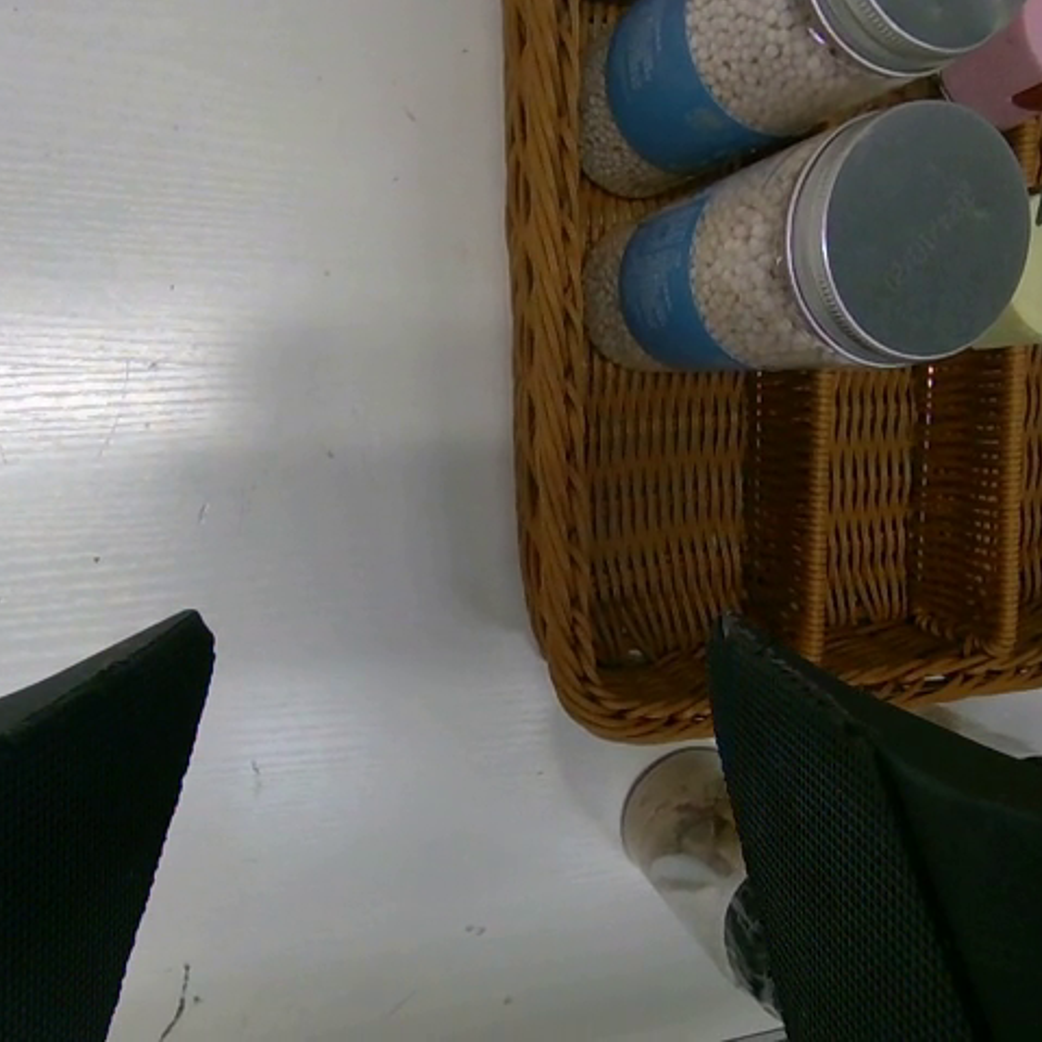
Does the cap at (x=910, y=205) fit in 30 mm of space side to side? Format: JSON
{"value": false}
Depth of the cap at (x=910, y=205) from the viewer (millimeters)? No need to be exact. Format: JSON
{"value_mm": 189}
